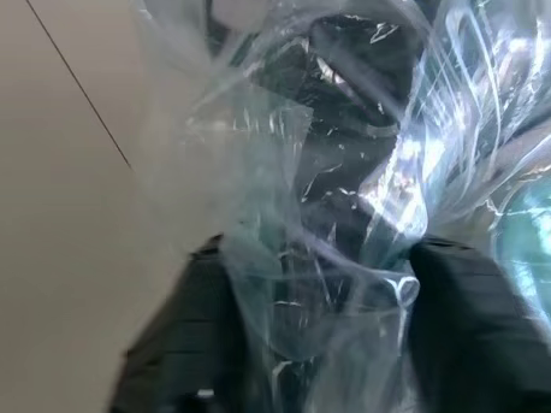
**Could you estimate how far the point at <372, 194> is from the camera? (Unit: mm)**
81 mm

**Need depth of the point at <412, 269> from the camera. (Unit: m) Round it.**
0.08 m

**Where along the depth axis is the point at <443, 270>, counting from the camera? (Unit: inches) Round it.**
3 in

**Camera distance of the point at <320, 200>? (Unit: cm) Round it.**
8 cm

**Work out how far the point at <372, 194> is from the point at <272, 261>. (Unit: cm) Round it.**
2 cm

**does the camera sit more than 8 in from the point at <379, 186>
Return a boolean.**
false

